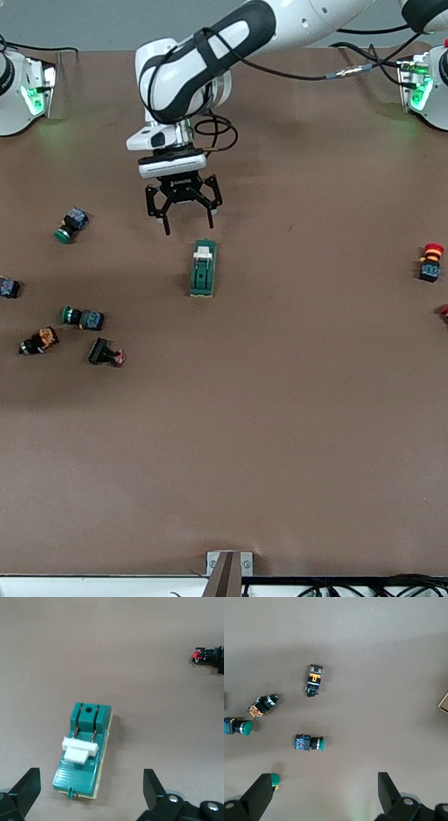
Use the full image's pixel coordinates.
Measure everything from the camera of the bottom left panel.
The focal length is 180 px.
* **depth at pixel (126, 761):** 23 cm.
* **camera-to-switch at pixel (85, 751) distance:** 19 cm.
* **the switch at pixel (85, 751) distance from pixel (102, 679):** 17 cm.
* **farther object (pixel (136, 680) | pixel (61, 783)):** Pixel (136, 680).
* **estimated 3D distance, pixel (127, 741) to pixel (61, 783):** 10 cm.
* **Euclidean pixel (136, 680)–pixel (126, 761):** 15 cm.
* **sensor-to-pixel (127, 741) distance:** 24 cm.
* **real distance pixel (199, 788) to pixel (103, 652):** 29 cm.
